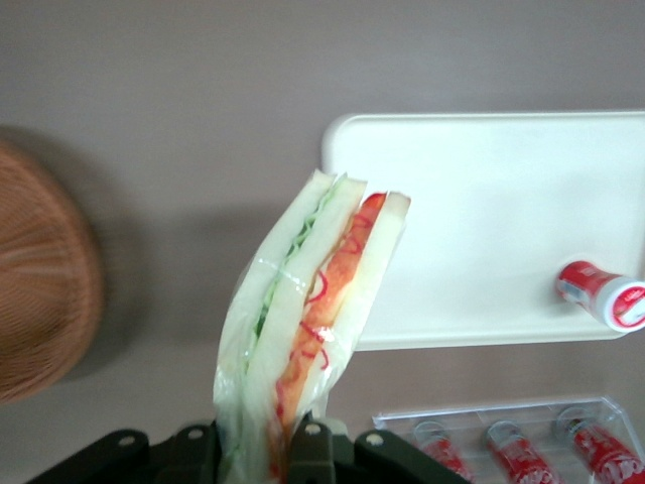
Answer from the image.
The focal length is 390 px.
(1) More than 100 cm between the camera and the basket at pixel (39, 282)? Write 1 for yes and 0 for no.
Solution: 0
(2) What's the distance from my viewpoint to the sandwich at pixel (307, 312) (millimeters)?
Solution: Its depth is about 135 mm.
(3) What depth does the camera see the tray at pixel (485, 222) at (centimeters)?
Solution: The depth is 44 cm.
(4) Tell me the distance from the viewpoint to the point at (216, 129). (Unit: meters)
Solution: Somewhere near 0.41 m.
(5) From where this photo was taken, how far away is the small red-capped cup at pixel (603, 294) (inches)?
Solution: Depth: 15 in.
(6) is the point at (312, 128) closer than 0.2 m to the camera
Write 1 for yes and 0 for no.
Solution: 0
